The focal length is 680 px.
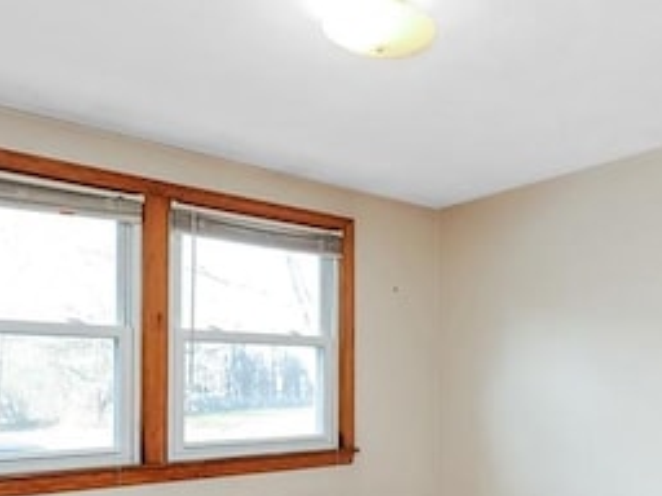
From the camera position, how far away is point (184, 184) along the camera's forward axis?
10.9 feet

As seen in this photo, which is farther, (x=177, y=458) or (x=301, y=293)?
(x=301, y=293)

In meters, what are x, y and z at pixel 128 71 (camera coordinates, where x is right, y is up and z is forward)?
(-0.66, 0.57, 2.57)

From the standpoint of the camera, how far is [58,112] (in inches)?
118

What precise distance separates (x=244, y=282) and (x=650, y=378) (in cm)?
201

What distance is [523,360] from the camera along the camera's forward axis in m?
3.49

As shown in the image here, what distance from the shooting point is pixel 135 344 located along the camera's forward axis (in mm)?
3086

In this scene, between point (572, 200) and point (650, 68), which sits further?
point (572, 200)

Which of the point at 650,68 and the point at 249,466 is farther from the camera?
the point at 249,466

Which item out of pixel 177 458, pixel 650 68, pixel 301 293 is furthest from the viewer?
pixel 301 293

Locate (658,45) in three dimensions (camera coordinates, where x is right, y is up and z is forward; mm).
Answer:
(1031, 622, 2115)

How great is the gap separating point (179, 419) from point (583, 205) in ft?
7.24

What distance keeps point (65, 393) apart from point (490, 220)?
2326 mm

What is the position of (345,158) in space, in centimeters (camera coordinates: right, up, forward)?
(10, 40, 336)

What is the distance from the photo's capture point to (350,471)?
11.7 feet

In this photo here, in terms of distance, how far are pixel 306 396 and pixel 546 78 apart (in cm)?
205

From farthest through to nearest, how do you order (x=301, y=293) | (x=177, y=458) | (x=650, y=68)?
(x=301, y=293) > (x=177, y=458) > (x=650, y=68)

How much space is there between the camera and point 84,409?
2985 mm

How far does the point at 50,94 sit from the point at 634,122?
7.39ft

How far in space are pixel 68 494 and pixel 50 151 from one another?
1.39 meters

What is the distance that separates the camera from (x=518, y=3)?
77.1 inches

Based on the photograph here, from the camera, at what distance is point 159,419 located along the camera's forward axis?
121 inches

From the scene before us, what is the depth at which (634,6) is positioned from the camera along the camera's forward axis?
192 cm
